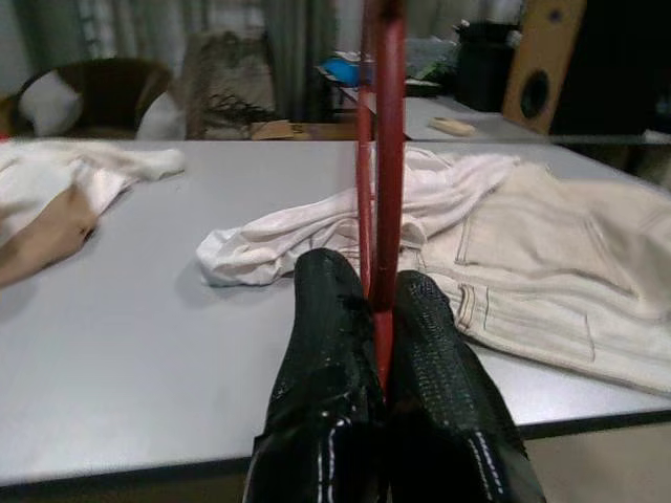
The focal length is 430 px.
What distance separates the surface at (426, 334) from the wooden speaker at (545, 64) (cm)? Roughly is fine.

109

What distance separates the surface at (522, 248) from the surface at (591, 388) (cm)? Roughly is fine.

16

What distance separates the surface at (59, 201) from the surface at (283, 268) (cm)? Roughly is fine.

25

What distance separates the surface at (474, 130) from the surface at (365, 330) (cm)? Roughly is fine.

101

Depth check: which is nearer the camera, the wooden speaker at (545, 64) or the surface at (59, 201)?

surface at (59, 201)

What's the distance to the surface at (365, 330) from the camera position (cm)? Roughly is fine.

7

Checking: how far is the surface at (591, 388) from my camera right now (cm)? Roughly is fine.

28

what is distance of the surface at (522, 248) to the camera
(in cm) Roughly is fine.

41

